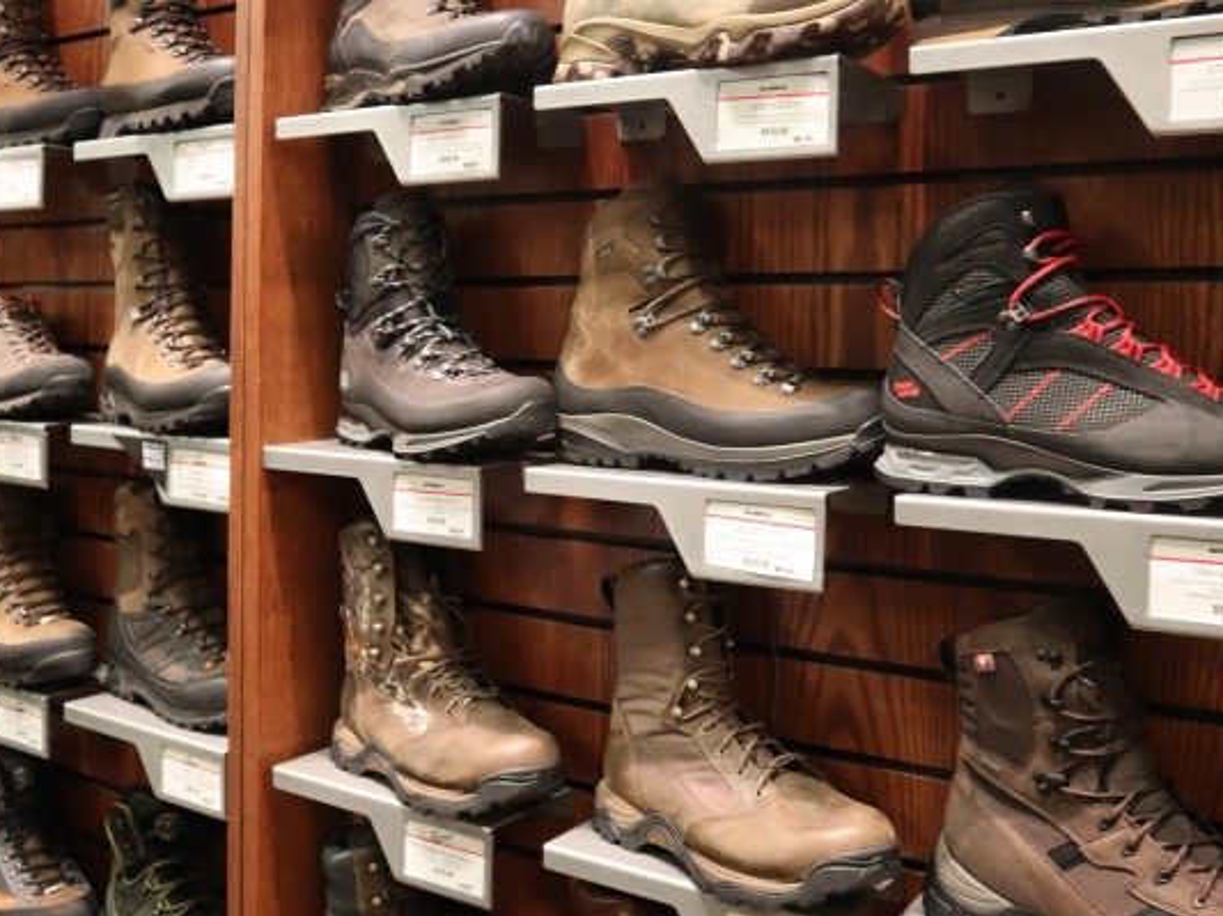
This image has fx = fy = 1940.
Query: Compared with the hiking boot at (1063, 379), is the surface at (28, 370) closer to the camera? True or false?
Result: false
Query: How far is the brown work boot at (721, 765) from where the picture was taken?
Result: about 1.4 metres
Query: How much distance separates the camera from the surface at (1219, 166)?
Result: about 1.3 metres
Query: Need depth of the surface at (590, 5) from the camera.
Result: about 1.4 metres
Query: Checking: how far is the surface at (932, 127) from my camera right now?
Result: about 1.4 metres
